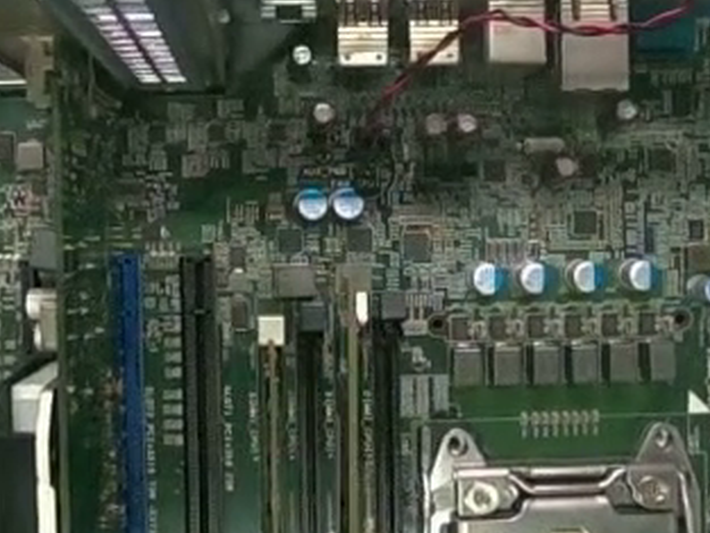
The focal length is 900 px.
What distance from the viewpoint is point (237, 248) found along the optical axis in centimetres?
23.8

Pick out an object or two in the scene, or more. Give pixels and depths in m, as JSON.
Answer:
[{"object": "processor socket", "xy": [561, 531], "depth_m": 0.242}]

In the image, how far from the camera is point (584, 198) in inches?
9.70

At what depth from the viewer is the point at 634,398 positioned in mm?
249

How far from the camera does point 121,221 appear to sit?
23.5 cm

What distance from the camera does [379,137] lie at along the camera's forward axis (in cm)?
23.9

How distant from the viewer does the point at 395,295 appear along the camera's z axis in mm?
240

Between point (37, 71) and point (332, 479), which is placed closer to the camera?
point (37, 71)

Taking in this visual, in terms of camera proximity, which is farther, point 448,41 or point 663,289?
point 663,289

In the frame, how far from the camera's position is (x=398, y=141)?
0.789 ft

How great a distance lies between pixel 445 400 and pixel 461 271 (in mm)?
35

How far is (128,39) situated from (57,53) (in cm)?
1.4

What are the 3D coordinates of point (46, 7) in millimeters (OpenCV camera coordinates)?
(-51, -43, 143)

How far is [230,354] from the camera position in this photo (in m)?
0.238

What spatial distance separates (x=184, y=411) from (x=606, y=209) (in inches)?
4.91

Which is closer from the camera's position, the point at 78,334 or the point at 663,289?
the point at 78,334

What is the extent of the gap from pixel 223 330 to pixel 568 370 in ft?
0.303

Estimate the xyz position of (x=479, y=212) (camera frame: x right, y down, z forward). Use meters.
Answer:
(0.033, -0.015, 0.244)
